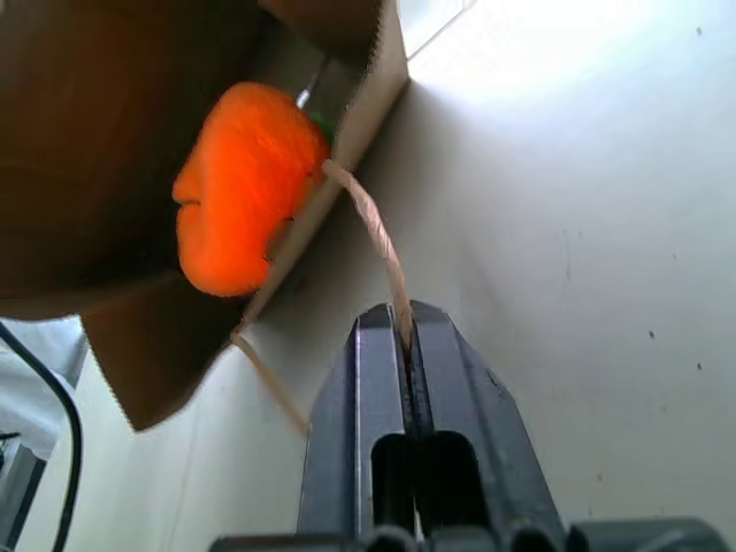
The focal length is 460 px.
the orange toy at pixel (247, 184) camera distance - 179 mm.
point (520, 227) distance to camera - 152 mm.
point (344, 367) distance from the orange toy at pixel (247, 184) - 127 mm.
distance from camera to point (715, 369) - 100 mm.
